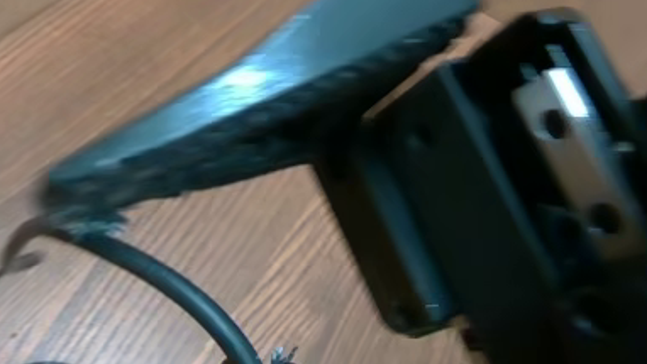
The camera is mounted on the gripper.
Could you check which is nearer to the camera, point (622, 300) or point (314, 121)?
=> Point (622, 300)
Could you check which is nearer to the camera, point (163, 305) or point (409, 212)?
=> Point (409, 212)
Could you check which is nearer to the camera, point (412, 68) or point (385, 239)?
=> Point (412, 68)
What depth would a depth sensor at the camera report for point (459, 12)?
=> 9.5 cm
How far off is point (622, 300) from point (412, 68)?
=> 5.2 cm
